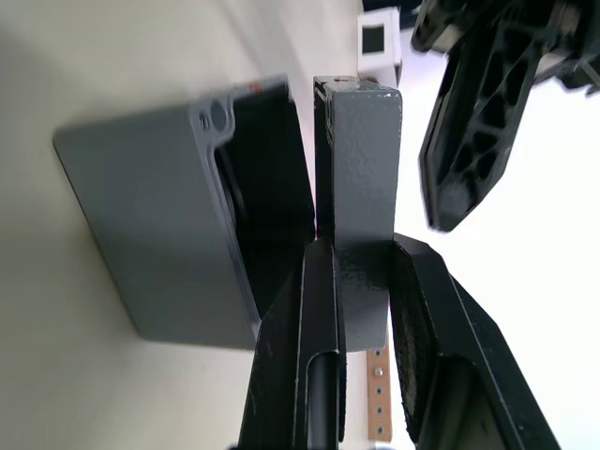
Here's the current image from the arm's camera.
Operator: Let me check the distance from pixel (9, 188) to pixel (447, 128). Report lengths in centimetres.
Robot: 12.9
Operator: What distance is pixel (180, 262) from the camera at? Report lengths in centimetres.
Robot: 9.7
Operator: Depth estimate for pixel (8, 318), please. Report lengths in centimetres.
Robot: 7.6
